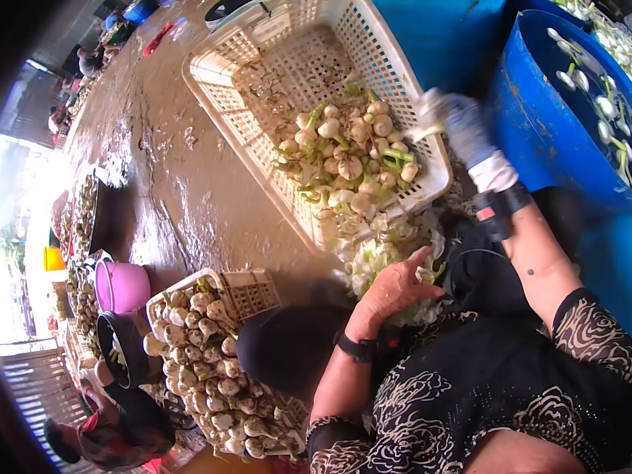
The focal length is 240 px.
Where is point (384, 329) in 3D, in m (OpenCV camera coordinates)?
(0.098, 0.138, 0.330)

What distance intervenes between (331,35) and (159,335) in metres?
0.907

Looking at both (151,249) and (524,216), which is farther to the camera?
(151,249)

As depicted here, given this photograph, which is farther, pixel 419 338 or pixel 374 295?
pixel 419 338

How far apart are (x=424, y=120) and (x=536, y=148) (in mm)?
305

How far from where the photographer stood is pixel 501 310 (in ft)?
0.920

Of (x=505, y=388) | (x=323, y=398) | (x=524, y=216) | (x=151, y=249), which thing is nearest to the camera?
(x=505, y=388)

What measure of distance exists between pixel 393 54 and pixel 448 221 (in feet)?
1.565

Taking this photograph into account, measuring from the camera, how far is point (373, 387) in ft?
1.028

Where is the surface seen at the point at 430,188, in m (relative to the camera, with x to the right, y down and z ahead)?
(0.249, -0.109, 0.481)

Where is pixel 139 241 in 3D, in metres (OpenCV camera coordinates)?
(-0.851, 0.017, 0.925)

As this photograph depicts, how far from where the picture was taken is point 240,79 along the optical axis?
530 millimetres

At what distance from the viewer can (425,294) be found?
1.033ft

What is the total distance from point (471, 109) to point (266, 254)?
0.700 metres

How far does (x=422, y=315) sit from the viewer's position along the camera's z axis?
61.5 centimetres

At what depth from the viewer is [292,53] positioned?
516 millimetres

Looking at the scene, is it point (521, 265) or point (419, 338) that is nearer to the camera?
point (521, 265)

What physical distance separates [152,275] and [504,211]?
1.195m

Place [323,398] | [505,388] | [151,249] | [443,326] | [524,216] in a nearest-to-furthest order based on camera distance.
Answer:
1. [505,388]
2. [524,216]
3. [323,398]
4. [443,326]
5. [151,249]

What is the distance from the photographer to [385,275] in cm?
33.3

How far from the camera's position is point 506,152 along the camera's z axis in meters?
0.450

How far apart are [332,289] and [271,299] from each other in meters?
0.192

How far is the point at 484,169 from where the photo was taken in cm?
25.7
